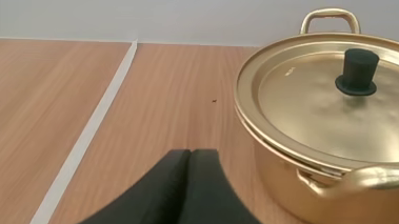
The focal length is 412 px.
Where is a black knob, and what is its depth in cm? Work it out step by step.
Pixel: (357, 69)
Edges: (354, 94), (360, 48)
Span in the image = √((360 − 354)² + (94 − 48)²) = 46 px
Physical span ≈ 3.1 cm
Distance = focal length × physical span ÷ span in the image = 412 × 3.1 ÷ 46 = 27.8 cm
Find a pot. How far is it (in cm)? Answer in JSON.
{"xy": [360, 186], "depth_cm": 19.6}
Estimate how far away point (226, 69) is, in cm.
46.1
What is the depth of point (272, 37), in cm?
49.4
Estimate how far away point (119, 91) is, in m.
0.416
